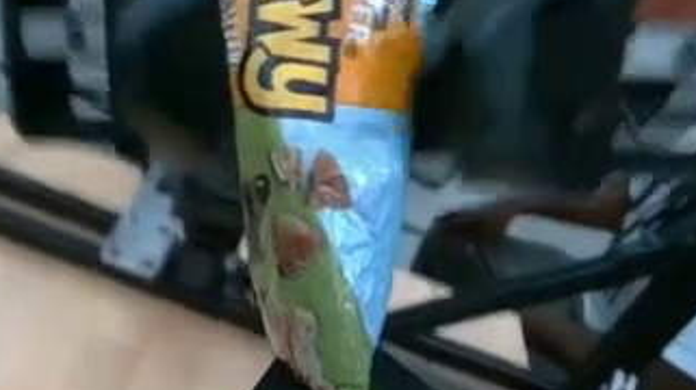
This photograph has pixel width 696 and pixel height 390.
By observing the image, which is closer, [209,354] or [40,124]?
[40,124]

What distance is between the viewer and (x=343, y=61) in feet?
0.297

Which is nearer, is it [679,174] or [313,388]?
[313,388]

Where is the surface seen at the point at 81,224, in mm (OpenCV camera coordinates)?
(-248, 26, 627)

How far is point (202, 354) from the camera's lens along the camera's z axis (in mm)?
577

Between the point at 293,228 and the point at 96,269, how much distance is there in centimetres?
55.8

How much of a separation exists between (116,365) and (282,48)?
49.8cm

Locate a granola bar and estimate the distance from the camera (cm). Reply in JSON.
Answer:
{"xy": [306, 87], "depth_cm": 8.9}

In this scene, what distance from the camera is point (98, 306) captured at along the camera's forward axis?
57.1 centimetres

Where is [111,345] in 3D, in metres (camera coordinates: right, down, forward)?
(-0.192, 0.122, 0.544)

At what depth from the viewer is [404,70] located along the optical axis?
0.095m

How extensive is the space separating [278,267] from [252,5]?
34mm

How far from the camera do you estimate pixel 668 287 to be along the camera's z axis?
566mm

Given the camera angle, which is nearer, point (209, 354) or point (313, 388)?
point (313, 388)

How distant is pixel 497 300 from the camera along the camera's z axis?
0.591 meters

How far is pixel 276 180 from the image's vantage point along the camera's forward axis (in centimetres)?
8.9

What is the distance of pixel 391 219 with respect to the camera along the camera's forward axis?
93 millimetres

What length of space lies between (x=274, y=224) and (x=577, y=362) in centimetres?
61.3
